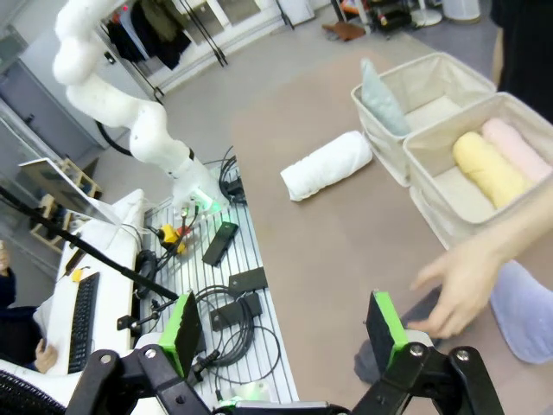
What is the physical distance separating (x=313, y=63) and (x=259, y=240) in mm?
2621

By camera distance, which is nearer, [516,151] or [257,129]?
[516,151]

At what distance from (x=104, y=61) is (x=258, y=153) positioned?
379.9 cm

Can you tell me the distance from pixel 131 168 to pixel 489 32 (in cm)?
409.0

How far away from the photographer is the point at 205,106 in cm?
328.0

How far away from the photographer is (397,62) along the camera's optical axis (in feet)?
7.572

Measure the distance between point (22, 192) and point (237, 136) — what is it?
3.100 m

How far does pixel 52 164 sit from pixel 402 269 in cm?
95.9

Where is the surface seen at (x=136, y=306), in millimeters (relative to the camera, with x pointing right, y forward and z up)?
(-491, 993, -320)

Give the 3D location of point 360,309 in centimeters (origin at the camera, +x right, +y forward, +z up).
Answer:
(15.1, 53.7, -17.1)

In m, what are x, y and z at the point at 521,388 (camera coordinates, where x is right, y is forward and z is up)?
(0.387, 0.328, -0.275)

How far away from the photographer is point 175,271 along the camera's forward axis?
1006 mm

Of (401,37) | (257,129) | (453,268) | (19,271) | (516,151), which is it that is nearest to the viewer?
(453,268)

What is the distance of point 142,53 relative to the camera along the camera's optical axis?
349.6 centimetres

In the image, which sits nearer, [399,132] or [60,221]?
[399,132]

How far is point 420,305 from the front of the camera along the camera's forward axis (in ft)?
1.429

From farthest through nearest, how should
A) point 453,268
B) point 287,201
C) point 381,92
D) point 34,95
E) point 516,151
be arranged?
point 34,95 > point 287,201 > point 381,92 > point 516,151 > point 453,268

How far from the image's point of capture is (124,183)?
3.219m

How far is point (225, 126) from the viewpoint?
9.206ft

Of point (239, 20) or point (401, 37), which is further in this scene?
point (239, 20)

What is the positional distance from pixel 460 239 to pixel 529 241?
14.2cm

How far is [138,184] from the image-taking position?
304.3cm

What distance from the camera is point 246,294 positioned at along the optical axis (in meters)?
0.824
